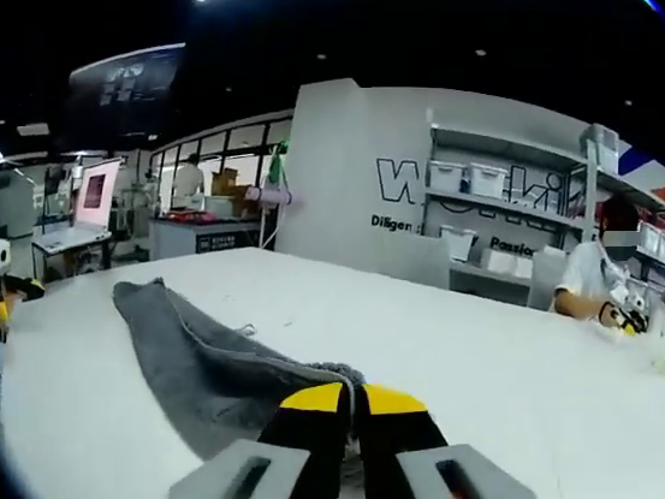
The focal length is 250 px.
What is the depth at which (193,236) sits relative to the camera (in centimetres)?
217.0

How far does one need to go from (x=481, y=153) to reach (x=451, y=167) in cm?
70.6

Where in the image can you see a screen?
[91, 191]

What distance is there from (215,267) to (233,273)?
0.101 m

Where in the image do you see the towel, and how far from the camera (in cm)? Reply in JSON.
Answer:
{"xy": [197, 356], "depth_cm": 30.8}

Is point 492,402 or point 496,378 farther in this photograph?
point 496,378

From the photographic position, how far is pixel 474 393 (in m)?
0.301

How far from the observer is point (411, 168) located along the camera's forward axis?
2.492m

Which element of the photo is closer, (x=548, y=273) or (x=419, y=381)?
(x=419, y=381)

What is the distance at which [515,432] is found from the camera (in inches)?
7.94

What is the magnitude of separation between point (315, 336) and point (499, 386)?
357 millimetres

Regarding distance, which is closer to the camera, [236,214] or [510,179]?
[510,179]

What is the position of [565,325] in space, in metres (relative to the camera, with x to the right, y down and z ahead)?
(0.781, 0.247, 0.548)

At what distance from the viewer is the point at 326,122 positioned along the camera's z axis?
2.723 meters

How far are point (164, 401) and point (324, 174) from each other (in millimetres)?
2782

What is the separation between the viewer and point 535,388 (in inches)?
11.13

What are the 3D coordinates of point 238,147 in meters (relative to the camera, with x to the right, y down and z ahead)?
(-1.766, -1.903, 4.202)

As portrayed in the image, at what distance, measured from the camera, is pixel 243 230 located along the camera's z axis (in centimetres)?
266.0

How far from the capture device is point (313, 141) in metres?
2.793
